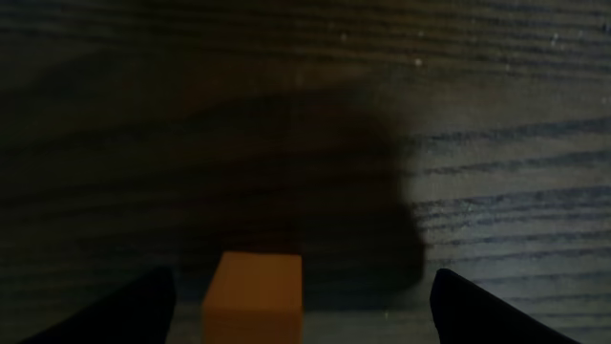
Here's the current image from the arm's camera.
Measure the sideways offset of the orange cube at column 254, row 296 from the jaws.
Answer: left by 1.2 centimeters
